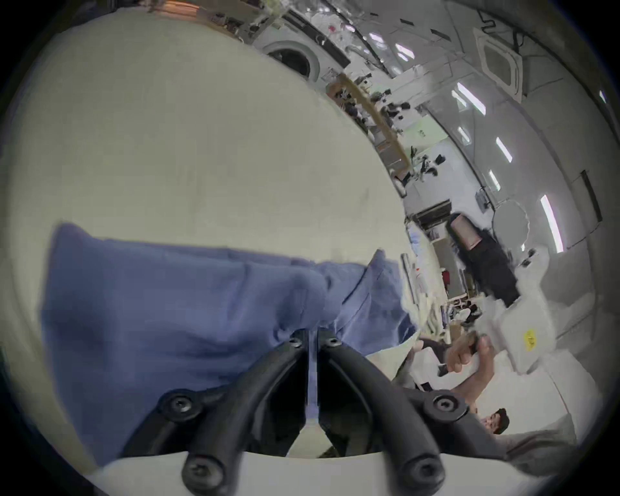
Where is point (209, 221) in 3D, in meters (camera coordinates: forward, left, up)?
(0.135, 0.083, 0.023)

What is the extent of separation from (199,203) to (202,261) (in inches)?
2.08

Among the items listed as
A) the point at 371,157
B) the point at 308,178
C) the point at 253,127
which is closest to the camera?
the point at 253,127

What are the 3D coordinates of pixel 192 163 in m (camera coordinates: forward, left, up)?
(0.136, 0.108, 0.078)

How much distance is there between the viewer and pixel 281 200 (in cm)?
21.0

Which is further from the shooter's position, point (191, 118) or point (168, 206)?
point (191, 118)

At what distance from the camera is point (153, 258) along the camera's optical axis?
0.295 ft

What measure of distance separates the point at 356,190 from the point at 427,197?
495.6 centimetres

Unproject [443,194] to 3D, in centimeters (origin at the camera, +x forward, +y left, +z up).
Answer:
(397.7, -358.8, 144.7)

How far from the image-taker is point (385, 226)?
0.488 meters

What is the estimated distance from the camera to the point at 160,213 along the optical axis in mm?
105

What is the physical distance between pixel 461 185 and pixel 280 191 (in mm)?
6106

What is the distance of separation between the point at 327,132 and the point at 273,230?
0.398 m

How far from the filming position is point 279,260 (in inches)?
6.96

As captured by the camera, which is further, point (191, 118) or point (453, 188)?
point (453, 188)

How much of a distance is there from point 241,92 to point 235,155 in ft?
0.568

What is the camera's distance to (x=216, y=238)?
13.6 centimetres

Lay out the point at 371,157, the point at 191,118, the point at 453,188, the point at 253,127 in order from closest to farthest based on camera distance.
the point at 191,118 → the point at 253,127 → the point at 371,157 → the point at 453,188

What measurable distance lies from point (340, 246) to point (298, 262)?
0.101 meters

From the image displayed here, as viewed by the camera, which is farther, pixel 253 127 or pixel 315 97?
pixel 315 97

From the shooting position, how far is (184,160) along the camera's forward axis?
0.129 m

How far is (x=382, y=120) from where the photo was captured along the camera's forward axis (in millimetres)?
1302

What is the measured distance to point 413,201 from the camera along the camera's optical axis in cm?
433.5
